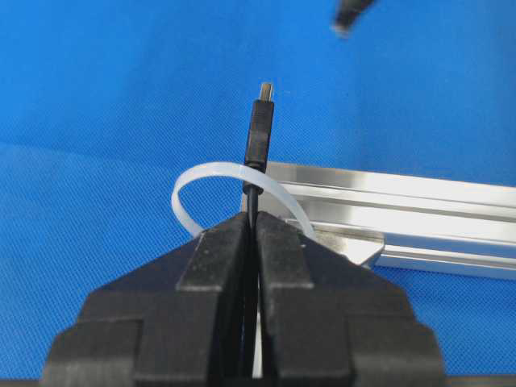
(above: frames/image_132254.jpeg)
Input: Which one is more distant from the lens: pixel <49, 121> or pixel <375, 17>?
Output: Pixel <375, 17>
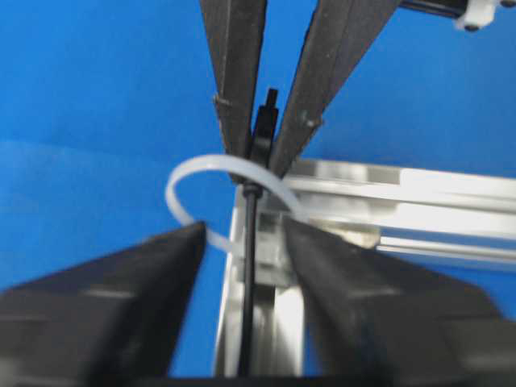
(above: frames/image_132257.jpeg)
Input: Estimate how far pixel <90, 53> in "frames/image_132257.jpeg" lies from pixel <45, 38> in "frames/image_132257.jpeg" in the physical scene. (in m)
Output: About 0.029 meters
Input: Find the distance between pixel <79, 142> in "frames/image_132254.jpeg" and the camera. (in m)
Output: About 0.249 meters
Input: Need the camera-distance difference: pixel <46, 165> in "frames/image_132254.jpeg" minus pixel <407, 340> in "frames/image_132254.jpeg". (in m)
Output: About 0.167 meters
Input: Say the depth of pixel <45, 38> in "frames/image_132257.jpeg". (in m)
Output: About 0.290 meters
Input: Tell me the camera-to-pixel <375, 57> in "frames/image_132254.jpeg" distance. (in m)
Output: About 0.284 meters
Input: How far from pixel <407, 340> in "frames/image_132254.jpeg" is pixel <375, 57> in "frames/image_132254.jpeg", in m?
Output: About 0.236 meters
